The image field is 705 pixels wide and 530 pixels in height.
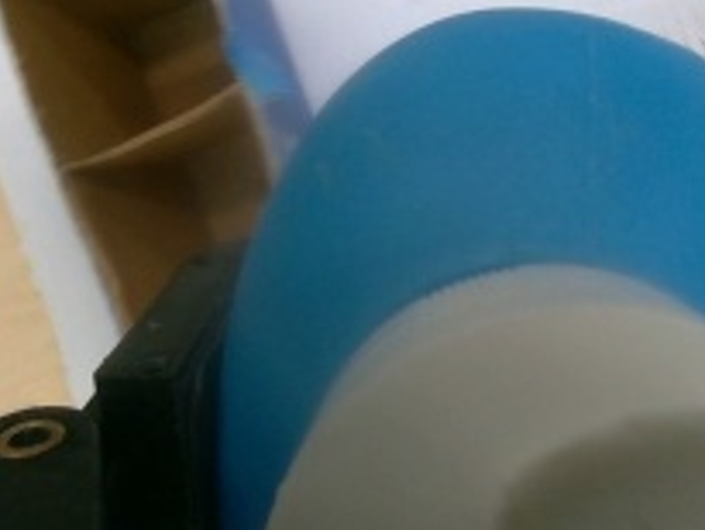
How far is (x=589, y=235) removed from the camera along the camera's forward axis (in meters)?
0.079

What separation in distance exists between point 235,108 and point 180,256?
11.0cm

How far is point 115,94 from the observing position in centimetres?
44.9

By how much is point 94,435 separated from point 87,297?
0.489 m

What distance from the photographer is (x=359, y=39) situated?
49.0 cm

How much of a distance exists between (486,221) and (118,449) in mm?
49

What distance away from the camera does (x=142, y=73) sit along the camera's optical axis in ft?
1.639

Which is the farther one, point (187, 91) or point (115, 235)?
point (187, 91)

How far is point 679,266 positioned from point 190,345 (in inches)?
2.26

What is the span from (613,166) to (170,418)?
0.058 metres

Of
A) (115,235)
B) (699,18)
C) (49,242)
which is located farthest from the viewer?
(49,242)

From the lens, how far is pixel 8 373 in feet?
1.892

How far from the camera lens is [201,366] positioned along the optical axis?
92 mm

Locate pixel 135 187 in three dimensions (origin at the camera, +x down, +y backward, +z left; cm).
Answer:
(-4.4, -42.6, 12.1)

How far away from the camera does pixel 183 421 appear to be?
88 millimetres

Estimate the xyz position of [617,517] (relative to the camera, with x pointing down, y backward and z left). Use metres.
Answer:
(0.019, -0.055, -0.020)

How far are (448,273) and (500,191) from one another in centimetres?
1.1

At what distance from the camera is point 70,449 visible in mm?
81

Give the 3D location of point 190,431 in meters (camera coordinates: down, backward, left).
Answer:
(0.019, -0.089, 0.019)

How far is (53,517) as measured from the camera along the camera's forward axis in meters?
0.072

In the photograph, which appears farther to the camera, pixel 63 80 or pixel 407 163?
pixel 63 80

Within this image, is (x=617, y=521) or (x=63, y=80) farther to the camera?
(x=63, y=80)

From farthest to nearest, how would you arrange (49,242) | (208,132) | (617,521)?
(49,242) > (208,132) > (617,521)
